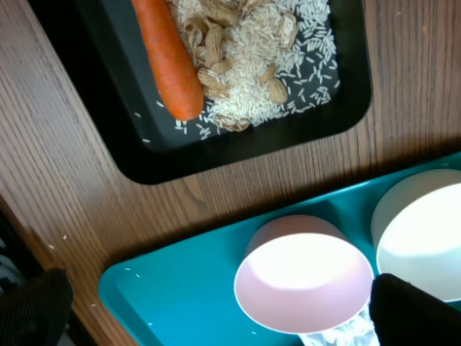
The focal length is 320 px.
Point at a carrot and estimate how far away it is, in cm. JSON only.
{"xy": [174, 71], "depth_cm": 21.6}
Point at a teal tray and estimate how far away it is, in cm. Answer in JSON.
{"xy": [167, 289], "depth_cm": 34.9}
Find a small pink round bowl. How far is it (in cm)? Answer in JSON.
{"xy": [303, 275], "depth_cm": 32.2}
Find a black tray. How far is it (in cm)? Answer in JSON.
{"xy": [89, 23], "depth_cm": 22.7}
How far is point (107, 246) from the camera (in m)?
0.330
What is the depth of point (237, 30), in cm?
21.2
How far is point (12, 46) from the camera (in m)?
0.241
